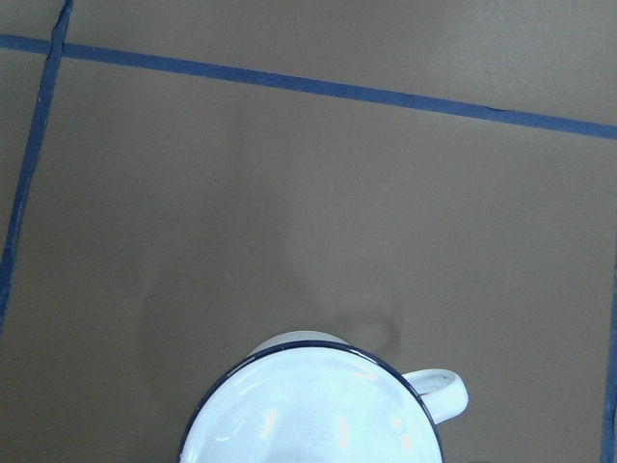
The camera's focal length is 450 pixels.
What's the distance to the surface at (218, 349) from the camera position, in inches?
I'd estimate 11.3 in.

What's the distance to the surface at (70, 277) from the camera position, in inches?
I'd estimate 11.3 in.

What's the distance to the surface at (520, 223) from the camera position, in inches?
I'd estimate 11.8 in.

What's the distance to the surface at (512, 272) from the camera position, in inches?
I'd estimate 11.7 in.

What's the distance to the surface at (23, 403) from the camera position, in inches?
I'd estimate 10.9 in.

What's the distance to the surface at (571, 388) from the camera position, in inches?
I'd estimate 11.5 in.

